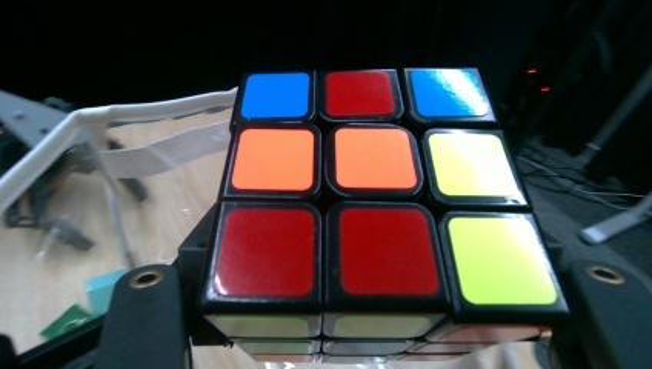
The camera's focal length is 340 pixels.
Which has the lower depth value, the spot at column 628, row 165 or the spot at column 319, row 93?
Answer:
spot at column 319, row 93
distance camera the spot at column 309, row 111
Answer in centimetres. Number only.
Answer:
8.3
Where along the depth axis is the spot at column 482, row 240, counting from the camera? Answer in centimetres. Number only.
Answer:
6.6
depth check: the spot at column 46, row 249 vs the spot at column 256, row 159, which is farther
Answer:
spot at column 46, row 249
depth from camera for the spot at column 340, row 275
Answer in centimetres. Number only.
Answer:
6.2
